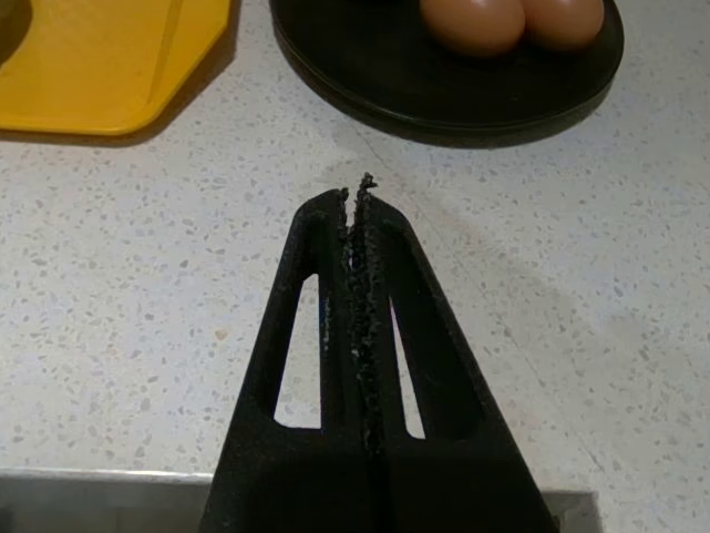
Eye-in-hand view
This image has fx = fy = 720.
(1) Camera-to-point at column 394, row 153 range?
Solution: roughly 14 inches
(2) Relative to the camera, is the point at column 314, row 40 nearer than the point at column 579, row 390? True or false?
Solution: false
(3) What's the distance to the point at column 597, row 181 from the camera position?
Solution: roughly 15 inches
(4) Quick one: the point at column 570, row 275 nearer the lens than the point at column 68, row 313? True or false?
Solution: false
